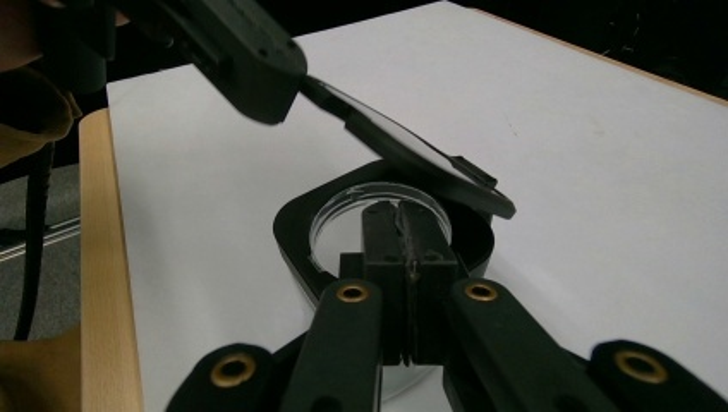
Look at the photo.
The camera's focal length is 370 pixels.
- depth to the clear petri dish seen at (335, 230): 16.1cm.
